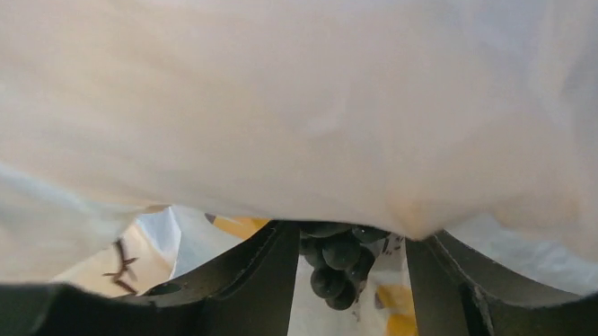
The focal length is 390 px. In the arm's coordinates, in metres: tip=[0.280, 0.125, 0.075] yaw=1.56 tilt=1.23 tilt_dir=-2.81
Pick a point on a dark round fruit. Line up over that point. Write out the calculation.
Dark round fruit: pixel (327, 278)
Where the gripper would land: (352, 215)
Error right in the picture ~ -0.013 m
Error up in the picture ~ -0.024 m
Picture right, in the arm's axes = (cos(yaw), sin(yaw)) = (cos(1.56), sin(1.56)) = (0.011, 1.000)
Picture up, in the arm's axes = (-sin(yaw), cos(yaw)) = (-1.000, 0.011)
Move = error right * picture right + error up * picture up = -0.013 * (0.011, 1.000) + (-0.024) * (-1.000, 0.011) = (0.024, -0.013) m
Goal = tip + move = (0.280, 0.125) + (0.024, -0.013) = (0.304, 0.112) m
Length of the move = sqrt(0.024**2 + (-0.013)**2) = 0.027 m
Lined up before the move (within 0.02 m)? 0.027 >= 0.02, so no
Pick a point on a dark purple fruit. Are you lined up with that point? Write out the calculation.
Dark purple fruit: pixel (358, 272)
Where the gripper would land: (352, 215)
Error right in the picture ~ -0.004 m
Error up in the picture ~ -0.022 m
Picture right, in the arm's axes = (cos(yaw), sin(yaw)) = (cos(1.56), sin(1.56)) = (0.011, 1.000)
Picture up, in the arm's axes = (-sin(yaw), cos(yaw)) = (-1.000, 0.011)
Move = error right * picture right + error up * picture up = -0.004 * (0.011, 1.000) + (-0.022) * (-1.000, 0.011) = (0.022, -0.004) m
Goal = tip + move = (0.280, 0.125) + (0.022, -0.004) = (0.302, 0.121) m
Length of the move = sqrt(0.022**2 + (-0.004)**2) = 0.022 m
Lined up (within 0.02 m)? 0.022 >= 0.02, so no
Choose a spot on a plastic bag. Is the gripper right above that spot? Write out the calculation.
Plastic bag: pixel (400, 92)
Where the gripper would land: (352, 215)
Error right in the picture ~ 0.043 m
Error up in the picture ~ 0.030 m
Picture right, in the arm's axes = (cos(yaw), sin(yaw)) = (cos(1.56), sin(1.56)) = (0.011, 1.000)
Picture up, in the arm's axes = (-sin(yaw), cos(yaw)) = (-1.000, 0.011)
Move = error right * picture right + error up * picture up = 0.043 * (0.011, 1.000) + 0.030 * (-1.000, 0.011) = (-0.030, 0.043) m
Goal = tip + move = (0.280, 0.125) + (-0.030, 0.043) = (0.250, 0.168) m
Length of the move = sqrt((-0.030)**2 + 0.043**2) = 0.052 m
Lined up (within 0.02 m)? 0.052 >= 0.02, so no
